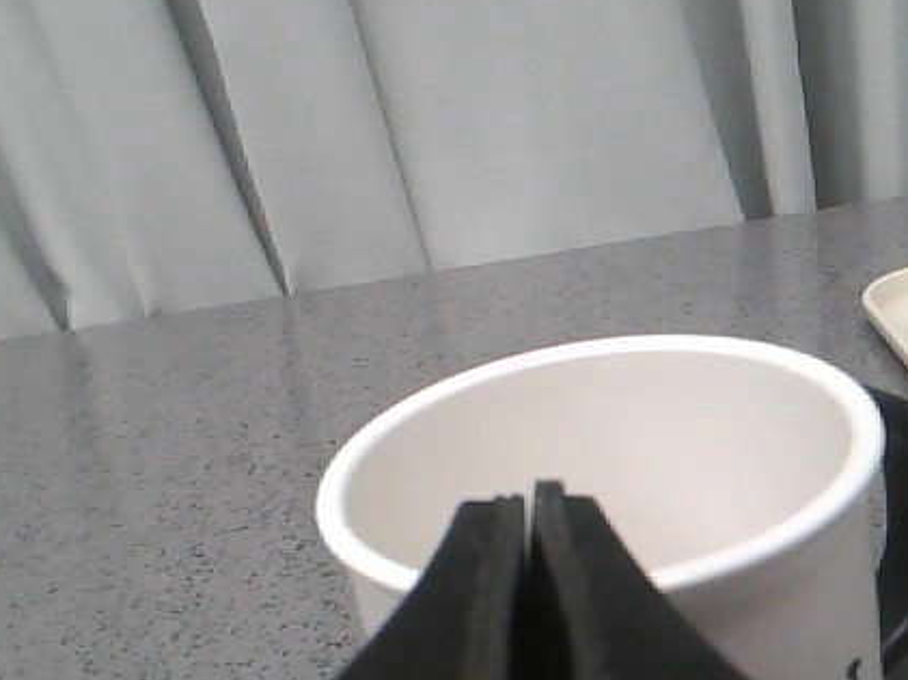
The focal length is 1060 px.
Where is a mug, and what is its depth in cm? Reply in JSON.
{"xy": [622, 501], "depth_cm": 23.1}
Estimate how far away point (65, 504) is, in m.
0.412
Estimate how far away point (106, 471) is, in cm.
43.5
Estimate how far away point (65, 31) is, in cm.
58.8
